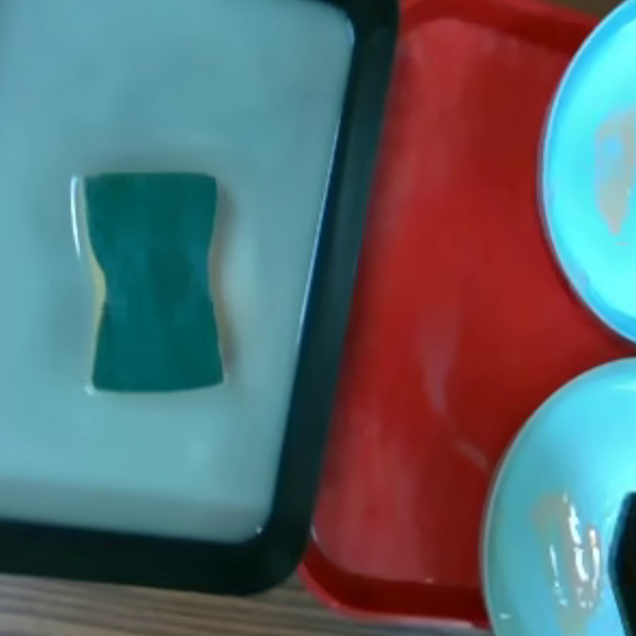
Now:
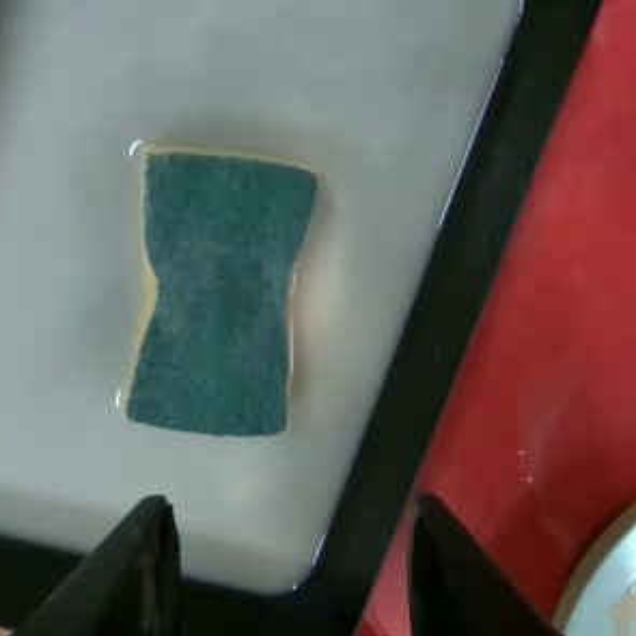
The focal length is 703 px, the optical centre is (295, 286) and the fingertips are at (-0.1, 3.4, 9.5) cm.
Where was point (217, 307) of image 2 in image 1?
[152, 288]
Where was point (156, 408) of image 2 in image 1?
[115, 377]
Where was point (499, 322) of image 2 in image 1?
[383, 280]
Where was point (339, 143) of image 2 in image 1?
[230, 157]
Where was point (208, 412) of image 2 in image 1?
[157, 374]
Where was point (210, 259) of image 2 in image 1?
[142, 251]
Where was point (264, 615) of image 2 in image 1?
[233, 554]
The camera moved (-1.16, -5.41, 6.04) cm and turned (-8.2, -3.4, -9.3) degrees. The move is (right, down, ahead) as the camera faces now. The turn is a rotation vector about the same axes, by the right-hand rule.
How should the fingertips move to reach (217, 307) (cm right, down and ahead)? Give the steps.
Match in image 1: (152, 288)
Lens distortion: small
Corrected for the turn = (152, 288) rotated by (8.2, 3.4, 9.3) degrees = (203, 168)
Shift in y = 168 - 307 = -139 px
Pixels from centre = 168 - 286 = -118 px
Depth = (focal length × move down - pixels from centre × move ahead) / shift = (703 × (-5.41) - (-118) × 6.04) / (-139) = (-3803.23 - (-712.72)) / (-139) = -3090.51 / (-139) = 22.2 cm
Right of the camera = (x - centre x) × depth / focal length = (217 - 295) × 22.2 / 703 = -2.5 cm
Down from the camera = (y - centre y) × depth / focal length = (307 - 286) × 22.2 / 703 = 0.7 cm
From the fingertips = (right, down, depth) - fingertips = (-2.5, 0.7, 22.2) - (-0.1, 3.4, 9.5) = (-2.4, -2.7, 12.7) cm
Between the fingers? no
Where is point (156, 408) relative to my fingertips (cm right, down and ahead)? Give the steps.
Match in image 1: (115, 377)
Lens distortion: small
Corrected for the turn = (115, 377) rotated by (8.2, 3.4, 9.3) degrees = (156, 249)
Shift in y = 249 - 408 = -159 px
Pixels from centre = 249 - 286 = -37 px
Depth = (focal length × move down - pixels from centre × move ahead) / shift = (703 × (-5.41) - (-37) × 6.04) / (-159) = (-3803.23 - (-223.48)) / (-159) = -3579.75 / (-159) = 22.5 cm
Right of the camera = (x - centre x) × depth / focal length = (156 - 295) × 22.5 / 703 = -4.4 cm
Down from the camera = (y - centre y) × depth / focal length = (408 - 286) × 22.5 / 703 = 3.9 cm
From the fingertips = (right, down, depth) - fingertips = (-4.4, 3.9, 22.5) - (-0.1, 3.4, 9.5) = (-4.3, 0.5, 13.0) cm
Between the fingers? no
